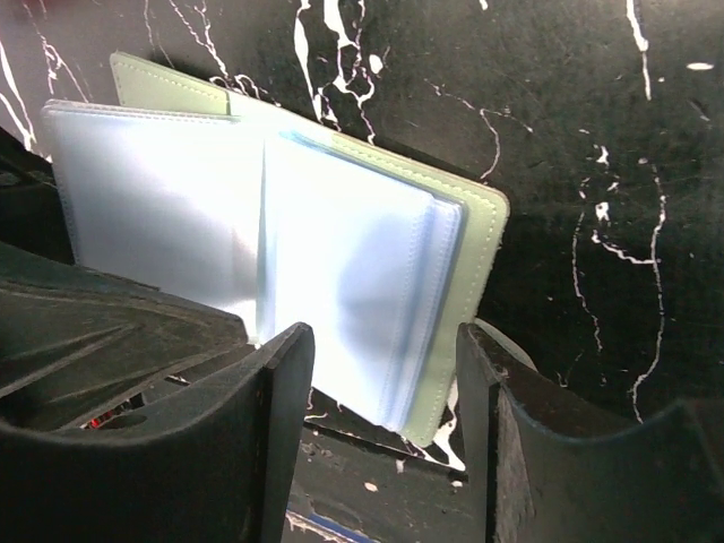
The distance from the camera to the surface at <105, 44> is 20.4 centimetres.
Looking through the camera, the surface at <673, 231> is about 10.8 centimetres away.
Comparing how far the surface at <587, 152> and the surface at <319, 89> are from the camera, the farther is the surface at <319, 89>.
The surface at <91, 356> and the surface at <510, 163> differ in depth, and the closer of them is the surface at <510, 163>.
